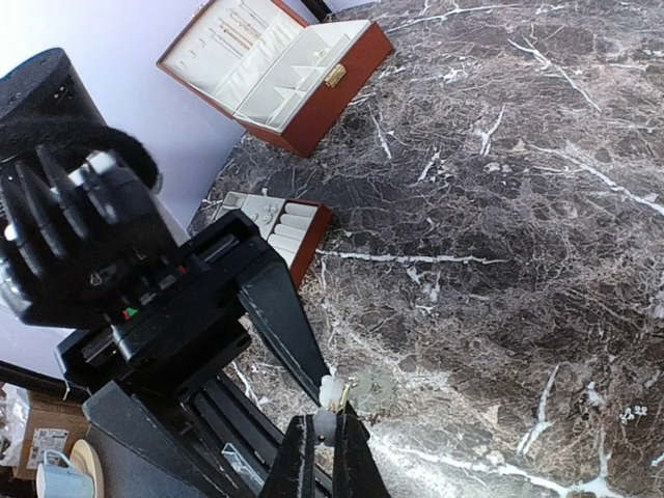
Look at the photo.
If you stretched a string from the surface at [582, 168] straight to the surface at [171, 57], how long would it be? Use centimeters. 60
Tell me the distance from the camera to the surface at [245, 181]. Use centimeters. 57
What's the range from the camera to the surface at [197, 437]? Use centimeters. 13
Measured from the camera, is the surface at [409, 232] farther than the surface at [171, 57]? No
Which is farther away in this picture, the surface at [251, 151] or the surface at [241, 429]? surface at [251, 151]
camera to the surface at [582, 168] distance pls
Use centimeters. 25
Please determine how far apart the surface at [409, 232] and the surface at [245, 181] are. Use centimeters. 33
